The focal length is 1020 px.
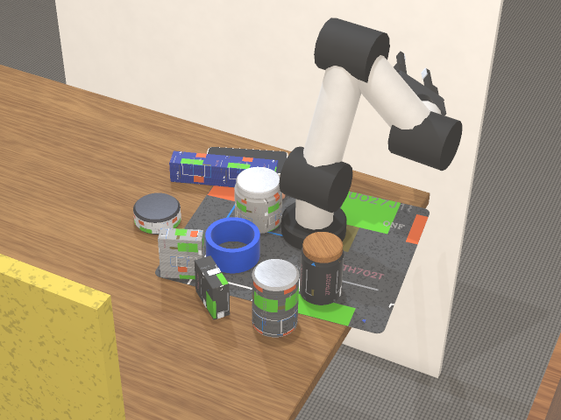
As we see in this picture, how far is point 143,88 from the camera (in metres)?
2.54

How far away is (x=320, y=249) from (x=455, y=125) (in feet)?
1.02

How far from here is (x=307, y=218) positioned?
179.3 cm

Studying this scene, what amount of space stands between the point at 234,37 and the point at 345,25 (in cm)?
66.7

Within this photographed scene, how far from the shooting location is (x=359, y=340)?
2.71 metres

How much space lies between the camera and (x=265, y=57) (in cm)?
231.7

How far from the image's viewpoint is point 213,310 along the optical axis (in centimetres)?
165.9

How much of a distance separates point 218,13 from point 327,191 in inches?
29.41

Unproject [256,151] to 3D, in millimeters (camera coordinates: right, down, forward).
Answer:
(-48, -116, 2032)

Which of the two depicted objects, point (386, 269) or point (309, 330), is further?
point (386, 269)

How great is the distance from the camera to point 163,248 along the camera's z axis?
1.71 metres

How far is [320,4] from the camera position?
2171 millimetres

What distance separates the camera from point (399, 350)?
2662 millimetres

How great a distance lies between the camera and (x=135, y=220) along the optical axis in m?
1.85

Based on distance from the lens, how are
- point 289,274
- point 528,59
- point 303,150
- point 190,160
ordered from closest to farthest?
point 289,274 → point 303,150 → point 190,160 → point 528,59

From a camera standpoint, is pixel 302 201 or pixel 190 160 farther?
pixel 190 160

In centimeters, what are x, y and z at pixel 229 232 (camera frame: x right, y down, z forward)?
(-9.1, 4.0, 181.6)

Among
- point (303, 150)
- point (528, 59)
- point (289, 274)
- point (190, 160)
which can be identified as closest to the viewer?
point (289, 274)

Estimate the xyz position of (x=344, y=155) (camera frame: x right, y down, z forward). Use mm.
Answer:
(149, -127, 2373)

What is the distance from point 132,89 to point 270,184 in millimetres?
872

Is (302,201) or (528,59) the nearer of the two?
(302,201)

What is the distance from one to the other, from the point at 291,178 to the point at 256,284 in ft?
0.79

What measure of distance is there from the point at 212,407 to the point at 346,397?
111.5 cm
